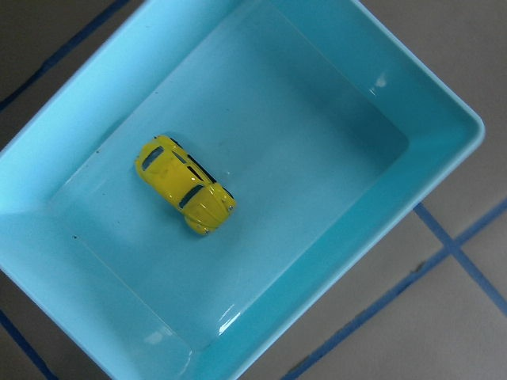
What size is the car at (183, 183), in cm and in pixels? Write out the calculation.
Actual size: about 10.7 cm
Endpoints: (144, 144), (223, 223)
Size in the image = sqrt((223 - 144)^2 + (223 - 144)^2) = 112 px
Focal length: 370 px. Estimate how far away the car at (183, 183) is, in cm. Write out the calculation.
Distance from the camera = focal length * actual size / size in the image = 370 * 10.7 / 112 = 35.3 cm
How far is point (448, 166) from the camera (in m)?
0.258
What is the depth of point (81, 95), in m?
0.287
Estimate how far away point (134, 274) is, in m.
0.375
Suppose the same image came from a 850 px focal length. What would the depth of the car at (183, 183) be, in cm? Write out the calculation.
Distance from the camera = focal length * actual size / size in the image = 850 * 10.7 / 112 = 81.2 cm
